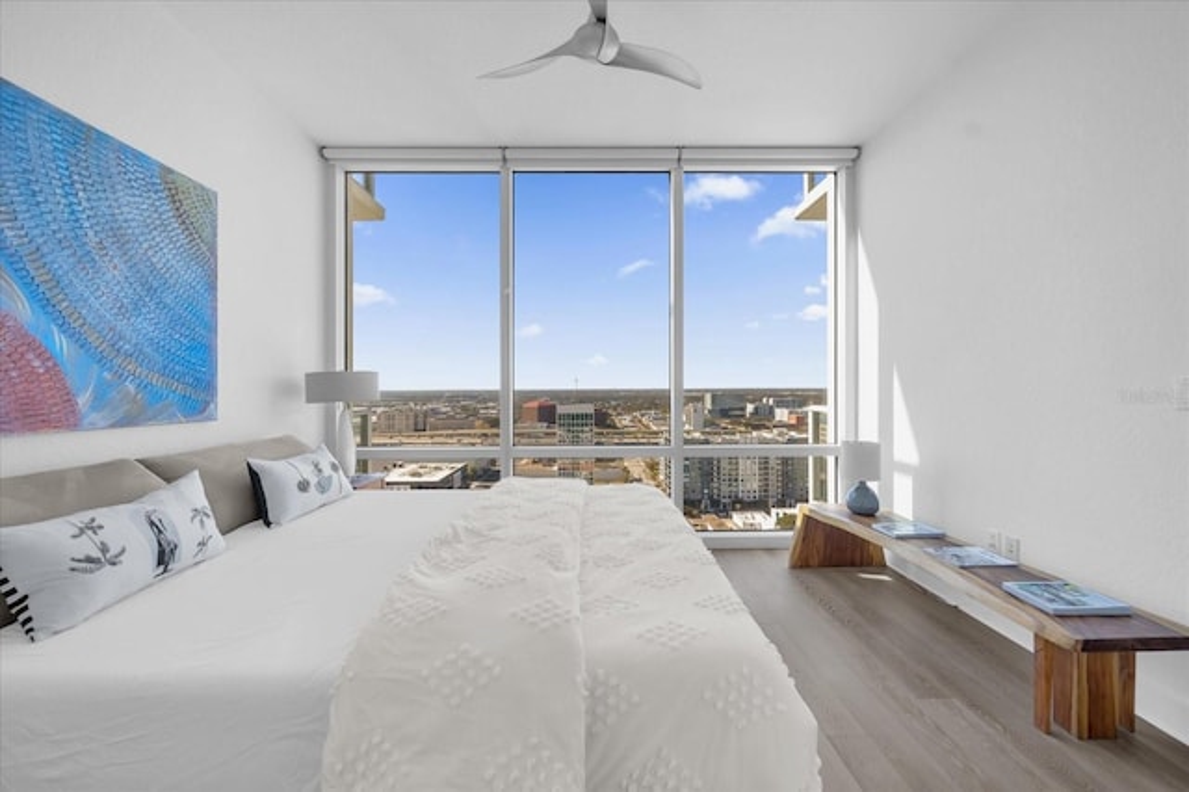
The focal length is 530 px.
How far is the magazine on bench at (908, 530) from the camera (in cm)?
281.6
